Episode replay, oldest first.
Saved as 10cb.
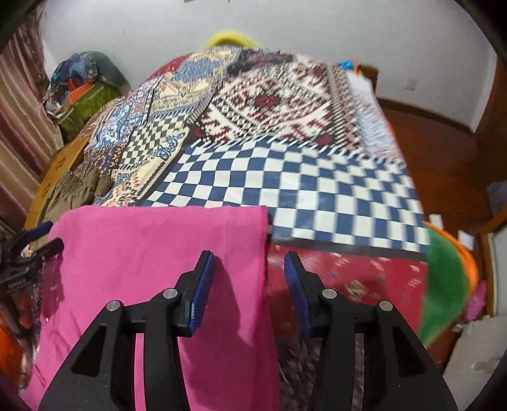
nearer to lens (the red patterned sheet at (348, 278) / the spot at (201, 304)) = the spot at (201, 304)
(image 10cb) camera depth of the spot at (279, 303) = 115 mm
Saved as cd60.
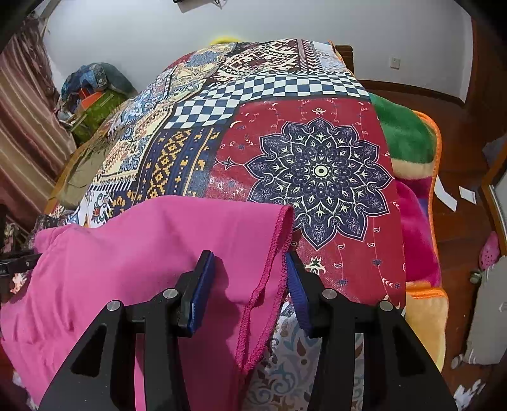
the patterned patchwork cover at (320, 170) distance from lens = 147 mm
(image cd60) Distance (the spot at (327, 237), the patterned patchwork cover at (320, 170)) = 56 mm
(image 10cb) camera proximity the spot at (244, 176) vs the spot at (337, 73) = the spot at (244, 176)
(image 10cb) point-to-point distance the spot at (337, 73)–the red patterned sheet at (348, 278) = 308 mm
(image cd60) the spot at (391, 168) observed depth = 132 mm
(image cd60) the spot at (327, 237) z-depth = 124 mm
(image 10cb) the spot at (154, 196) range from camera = 163 mm
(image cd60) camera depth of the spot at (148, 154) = 197 mm
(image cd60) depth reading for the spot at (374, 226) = 117 mm
